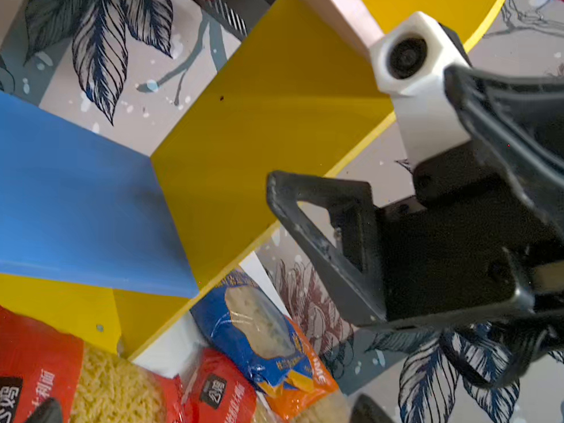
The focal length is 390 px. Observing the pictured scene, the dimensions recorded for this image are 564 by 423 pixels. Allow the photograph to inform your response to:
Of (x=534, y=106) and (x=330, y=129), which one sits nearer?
(x=534, y=106)

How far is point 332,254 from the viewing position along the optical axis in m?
0.173

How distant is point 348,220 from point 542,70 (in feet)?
2.411

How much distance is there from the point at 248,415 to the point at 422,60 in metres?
0.424

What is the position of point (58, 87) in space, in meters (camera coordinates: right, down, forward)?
(-0.365, -0.190, 0.569)

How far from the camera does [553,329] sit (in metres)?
0.207

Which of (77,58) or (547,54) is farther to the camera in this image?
(547,54)

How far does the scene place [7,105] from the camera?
33.2 centimetres

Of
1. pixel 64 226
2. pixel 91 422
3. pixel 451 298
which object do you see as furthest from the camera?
pixel 91 422

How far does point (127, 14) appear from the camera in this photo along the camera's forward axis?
0.557 meters

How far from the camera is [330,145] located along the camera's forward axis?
0.355 metres

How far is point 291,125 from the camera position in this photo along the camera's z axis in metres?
0.381

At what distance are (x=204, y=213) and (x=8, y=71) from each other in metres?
0.385

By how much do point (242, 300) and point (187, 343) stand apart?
11.2 centimetres

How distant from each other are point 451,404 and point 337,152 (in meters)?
0.611

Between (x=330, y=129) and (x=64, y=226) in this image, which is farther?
(x=330, y=129)

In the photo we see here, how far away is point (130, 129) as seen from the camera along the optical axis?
2.349 feet

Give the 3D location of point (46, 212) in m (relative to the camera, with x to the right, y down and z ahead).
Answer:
(-0.197, 0.001, 0.293)

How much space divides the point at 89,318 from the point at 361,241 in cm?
36.0

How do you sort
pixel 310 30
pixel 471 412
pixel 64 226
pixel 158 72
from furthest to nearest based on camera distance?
pixel 471 412, pixel 158 72, pixel 310 30, pixel 64 226

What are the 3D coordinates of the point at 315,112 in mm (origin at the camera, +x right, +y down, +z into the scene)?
(28, -87, 371)

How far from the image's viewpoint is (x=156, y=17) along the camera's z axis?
1.933 ft

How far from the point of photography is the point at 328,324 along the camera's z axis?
904 millimetres
